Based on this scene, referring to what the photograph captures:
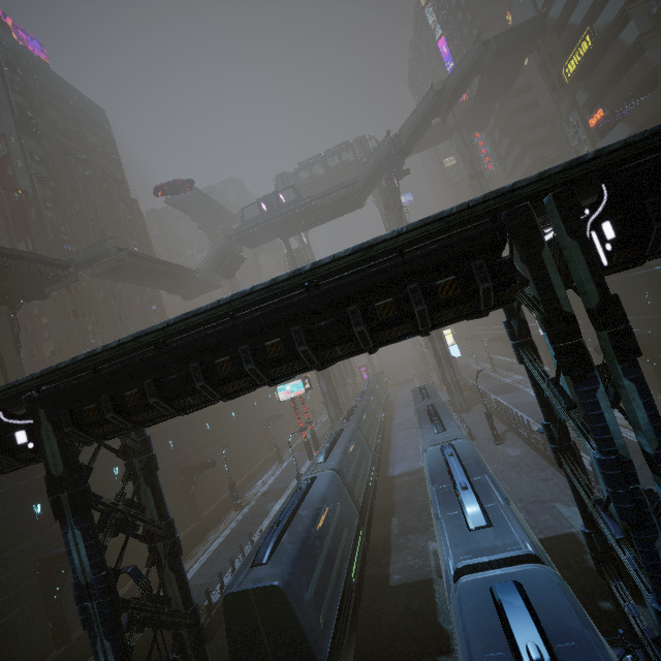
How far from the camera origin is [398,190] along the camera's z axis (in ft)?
132

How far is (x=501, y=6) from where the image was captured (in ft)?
173

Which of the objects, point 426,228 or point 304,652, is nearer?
point 426,228

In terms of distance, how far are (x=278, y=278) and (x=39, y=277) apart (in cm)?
2886

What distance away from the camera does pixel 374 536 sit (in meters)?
20.5

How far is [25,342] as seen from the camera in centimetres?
3516

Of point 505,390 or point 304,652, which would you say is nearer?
point 304,652

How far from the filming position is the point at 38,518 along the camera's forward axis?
19266mm

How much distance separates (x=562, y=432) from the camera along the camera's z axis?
9000 mm

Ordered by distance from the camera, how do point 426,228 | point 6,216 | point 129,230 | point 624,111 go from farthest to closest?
point 129,230 → point 6,216 → point 624,111 → point 426,228

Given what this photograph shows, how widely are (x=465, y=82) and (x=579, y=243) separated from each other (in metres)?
46.8

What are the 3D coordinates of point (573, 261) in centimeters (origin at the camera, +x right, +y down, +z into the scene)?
(496, -140, 674)

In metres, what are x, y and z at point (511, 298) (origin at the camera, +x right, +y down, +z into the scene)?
(3.95, -0.69, 7.20)

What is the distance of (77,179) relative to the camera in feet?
143

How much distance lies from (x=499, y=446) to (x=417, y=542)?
10.3 meters

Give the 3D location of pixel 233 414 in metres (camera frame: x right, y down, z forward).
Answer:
(-12.31, 10.73, 42.12)

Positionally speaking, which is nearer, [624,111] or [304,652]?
[304,652]

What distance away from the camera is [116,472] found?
2462 centimetres

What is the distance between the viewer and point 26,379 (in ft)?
25.1

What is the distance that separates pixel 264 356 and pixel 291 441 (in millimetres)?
45463

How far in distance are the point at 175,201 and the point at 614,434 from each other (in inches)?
2333

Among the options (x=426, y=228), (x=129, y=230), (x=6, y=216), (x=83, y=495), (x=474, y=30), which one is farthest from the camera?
(x=474, y=30)

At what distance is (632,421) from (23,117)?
2341 inches
